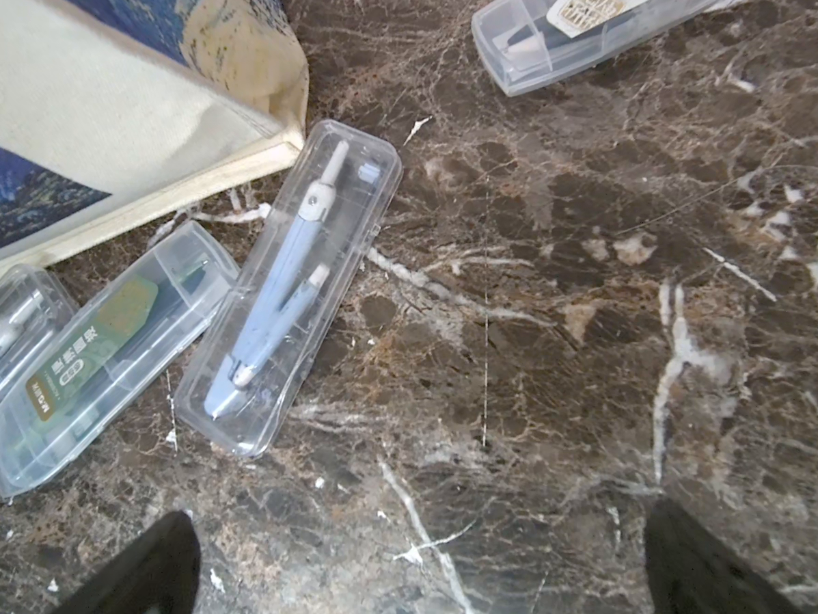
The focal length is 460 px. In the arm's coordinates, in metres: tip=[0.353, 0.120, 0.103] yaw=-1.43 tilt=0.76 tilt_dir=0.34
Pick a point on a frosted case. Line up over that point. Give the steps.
Frosted case: pixel (154, 308)
Spot straight below the gripper: (463, 474)
Gap right in the picture: about -0.137 m
Gap up in the picture: about 0.062 m
Picture right, in the arm's axes = (cos(yaw), sin(yaw)) = (cos(-1.43), sin(-1.43)) = (0.140, -0.990)
Picture up, in the arm's axes = (-sin(yaw), cos(yaw)) = (0.990, 0.140)
Move = gap right * picture right + gap up * picture up = -0.137 * (0.140, -0.990) + 0.062 * (0.990, 0.140) = (0.042, 0.144) m
New position = tip + move = (0.353, 0.120) + (0.042, 0.144) = (0.395, 0.264) m
Length of the move = sqrt(0.042^2 + 0.144^2) = 0.150 m
Lined up before moving (within 0.02 m)? 0.150 >= 0.02, so no
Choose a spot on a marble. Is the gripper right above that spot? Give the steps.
Marble: pixel (715, 279)
Spot straight below the gripper: (463, 474)
Gap right in the picture: about 0.100 m
Gap up in the picture: about 0.070 m
Picture right, in the arm's axes = (cos(yaw), sin(yaw)) = (cos(-1.43), sin(-1.43)) = (0.140, -0.990)
Picture up, in the arm's axes = (-sin(yaw), cos(yaw)) = (0.990, 0.140)
Move = gap right * picture right + gap up * picture up = 0.100 * (0.140, -0.990) + 0.070 * (0.990, 0.140) = (0.083, -0.089) m
New position = tip + move = (0.353, 0.120) + (0.083, -0.089) = (0.436, 0.031) m
Length of the move = sqrt(0.083^2 + (-0.089)^2) = 0.122 m
Lined up (within 0.02 m)? 0.122 >= 0.02, so no
